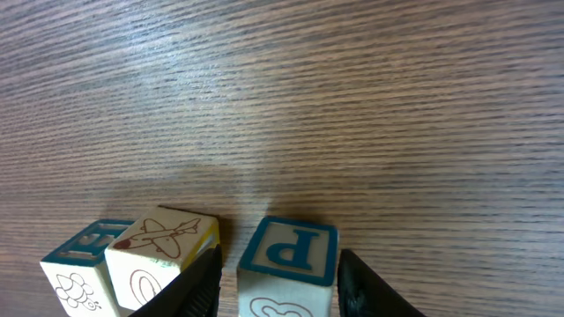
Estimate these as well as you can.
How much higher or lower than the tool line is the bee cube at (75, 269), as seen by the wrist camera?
12 mm down
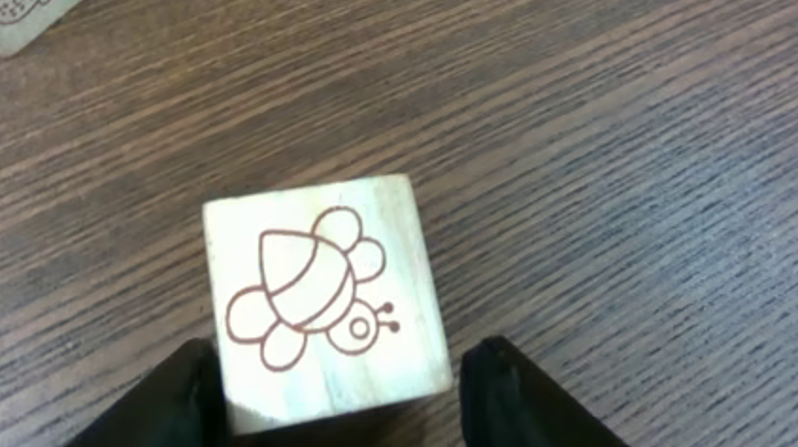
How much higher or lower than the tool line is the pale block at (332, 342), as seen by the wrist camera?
13 mm up
